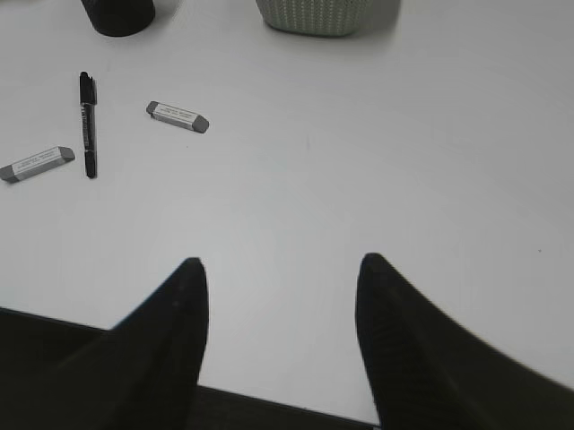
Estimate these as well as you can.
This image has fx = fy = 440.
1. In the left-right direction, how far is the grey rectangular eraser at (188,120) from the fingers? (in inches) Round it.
From here, 4 in to the left.
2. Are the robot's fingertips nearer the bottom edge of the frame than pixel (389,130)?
Yes.
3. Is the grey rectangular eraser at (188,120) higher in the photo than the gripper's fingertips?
Yes.
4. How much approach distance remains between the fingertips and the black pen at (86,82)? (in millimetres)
Roughly 388 mm.
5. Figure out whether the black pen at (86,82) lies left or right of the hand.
My answer: left.
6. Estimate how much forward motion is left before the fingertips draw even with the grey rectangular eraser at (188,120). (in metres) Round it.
Approximately 0.34 m.
